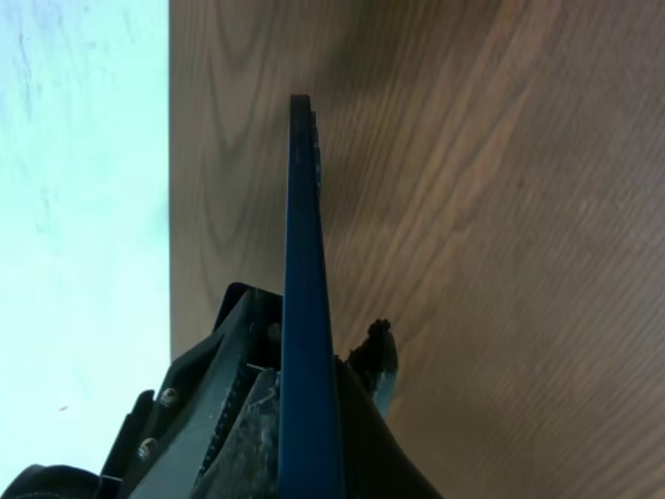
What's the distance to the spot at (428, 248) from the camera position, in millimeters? Depth: 336 mm.
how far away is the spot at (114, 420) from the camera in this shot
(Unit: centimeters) I'd estimate 64.2 cm.
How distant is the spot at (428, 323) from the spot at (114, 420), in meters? Around 0.527 m.
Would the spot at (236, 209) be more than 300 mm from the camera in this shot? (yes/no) yes
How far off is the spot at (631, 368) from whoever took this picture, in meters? 0.279 m, roughly.
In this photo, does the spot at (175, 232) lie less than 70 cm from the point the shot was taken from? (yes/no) yes
